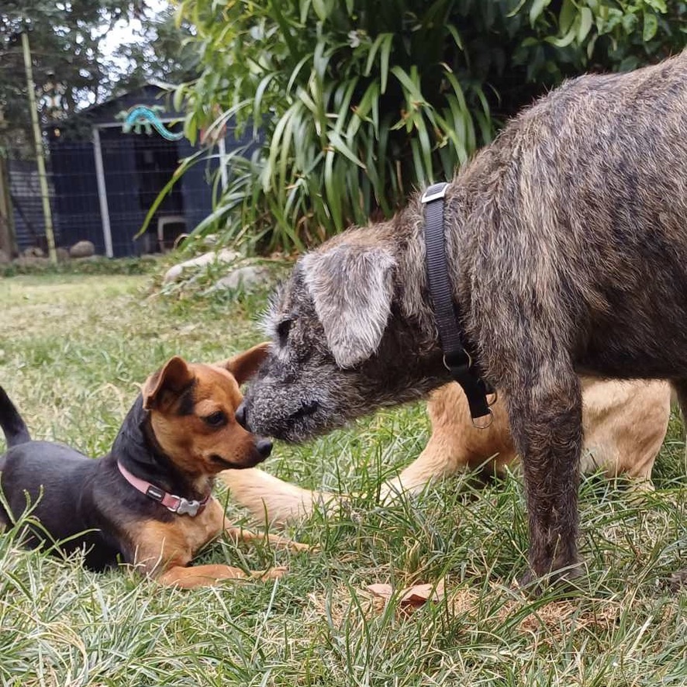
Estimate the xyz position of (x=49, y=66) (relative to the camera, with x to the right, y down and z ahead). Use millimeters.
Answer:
(-5218, -4916, 14500)

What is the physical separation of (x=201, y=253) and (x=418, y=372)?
5767 mm

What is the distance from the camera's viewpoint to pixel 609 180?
2.03 m

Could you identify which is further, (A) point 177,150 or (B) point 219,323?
(A) point 177,150

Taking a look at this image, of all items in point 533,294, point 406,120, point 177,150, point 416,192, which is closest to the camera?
point 533,294

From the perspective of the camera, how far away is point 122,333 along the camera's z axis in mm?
6035

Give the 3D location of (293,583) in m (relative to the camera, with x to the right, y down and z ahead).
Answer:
(-0.14, 0.68, 2.32)

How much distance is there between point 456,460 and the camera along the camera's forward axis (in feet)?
9.91

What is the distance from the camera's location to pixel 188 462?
275 centimetres

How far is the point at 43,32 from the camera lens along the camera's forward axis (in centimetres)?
1402

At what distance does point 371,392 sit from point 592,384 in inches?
36.4

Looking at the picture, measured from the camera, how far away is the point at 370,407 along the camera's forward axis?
2510mm

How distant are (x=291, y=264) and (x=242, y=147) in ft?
6.28

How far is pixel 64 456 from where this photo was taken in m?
3.10

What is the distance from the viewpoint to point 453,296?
7.38 feet

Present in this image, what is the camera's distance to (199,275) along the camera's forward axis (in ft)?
22.9

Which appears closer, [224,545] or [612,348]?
[612,348]

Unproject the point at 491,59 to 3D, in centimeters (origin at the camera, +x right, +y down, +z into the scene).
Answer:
(103, -198, 569)

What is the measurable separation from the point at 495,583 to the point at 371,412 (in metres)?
0.62

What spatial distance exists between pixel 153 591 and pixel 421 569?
2.52 feet

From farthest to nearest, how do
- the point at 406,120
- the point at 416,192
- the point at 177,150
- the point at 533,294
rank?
1. the point at 177,150
2. the point at 406,120
3. the point at 416,192
4. the point at 533,294

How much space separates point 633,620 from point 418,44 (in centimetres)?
448

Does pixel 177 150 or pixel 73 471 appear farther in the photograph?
pixel 177 150
